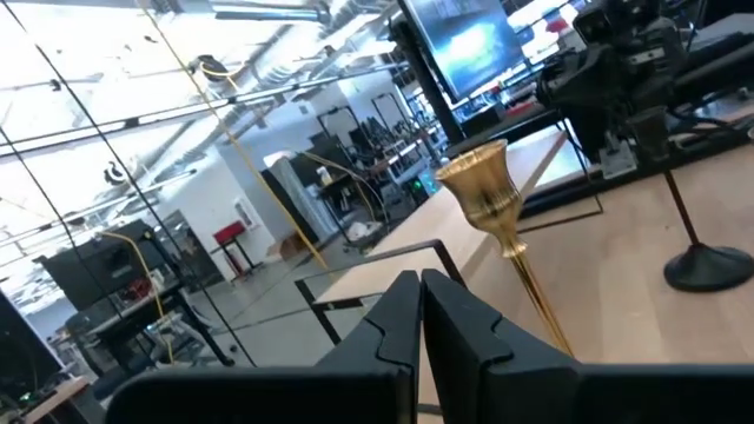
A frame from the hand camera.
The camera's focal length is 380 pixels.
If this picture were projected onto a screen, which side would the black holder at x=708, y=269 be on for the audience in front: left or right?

Right

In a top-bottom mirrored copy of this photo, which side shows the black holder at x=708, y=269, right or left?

Right

